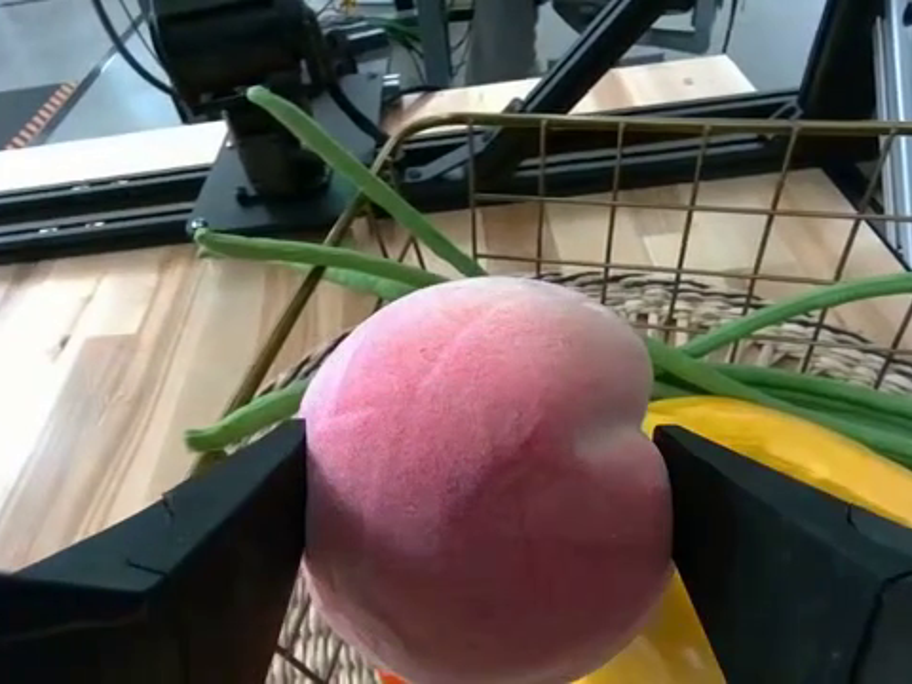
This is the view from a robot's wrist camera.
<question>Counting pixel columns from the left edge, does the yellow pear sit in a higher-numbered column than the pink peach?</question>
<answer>Yes.</answer>
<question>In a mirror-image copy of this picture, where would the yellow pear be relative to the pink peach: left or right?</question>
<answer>Left.</answer>
